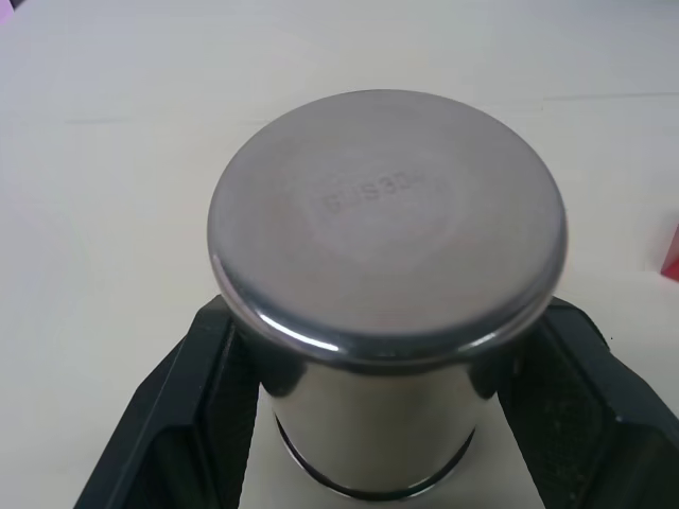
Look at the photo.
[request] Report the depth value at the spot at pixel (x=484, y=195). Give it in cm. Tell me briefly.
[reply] 6.3 cm, roughly.
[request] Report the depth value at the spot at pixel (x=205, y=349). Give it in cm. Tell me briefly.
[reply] 6.6 cm, roughly.
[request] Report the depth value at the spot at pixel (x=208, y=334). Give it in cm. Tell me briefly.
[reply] 6.8 cm, roughly.
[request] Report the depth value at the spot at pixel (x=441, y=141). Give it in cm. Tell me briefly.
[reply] 6.8 cm, roughly.
